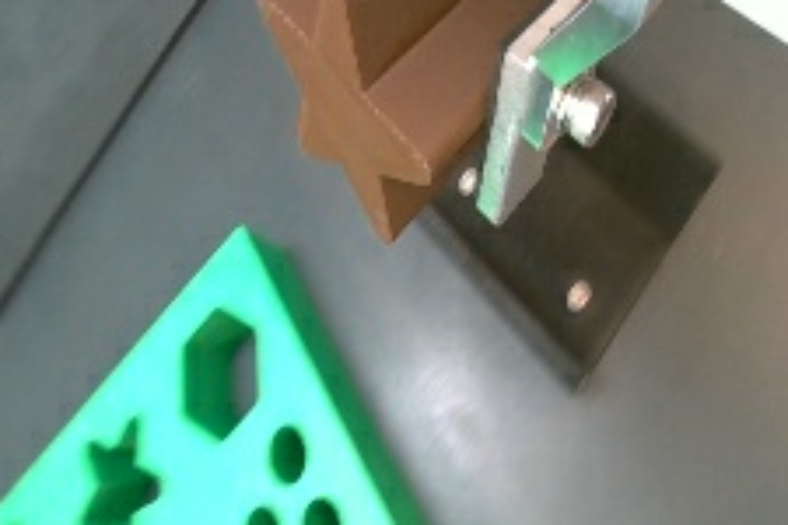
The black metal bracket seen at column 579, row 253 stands 64 millimetres high.
